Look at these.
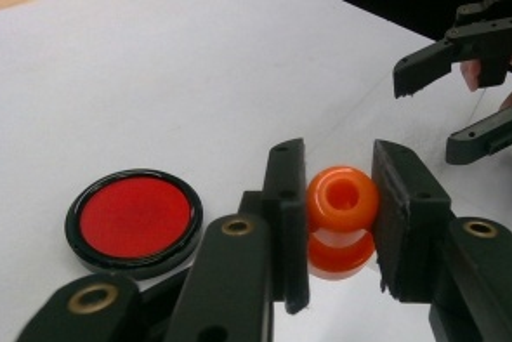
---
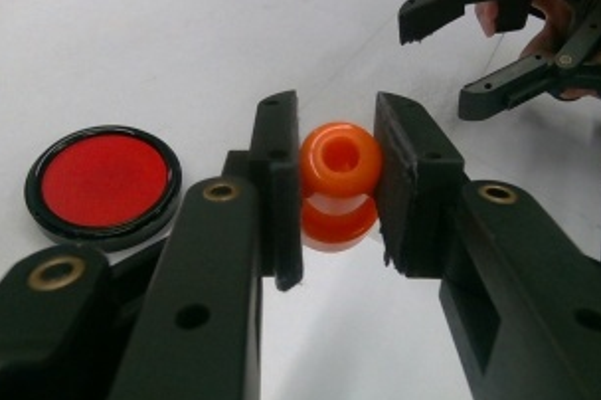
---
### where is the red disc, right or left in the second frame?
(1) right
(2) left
(2) left

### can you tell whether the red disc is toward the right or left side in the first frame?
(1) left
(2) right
(1) left

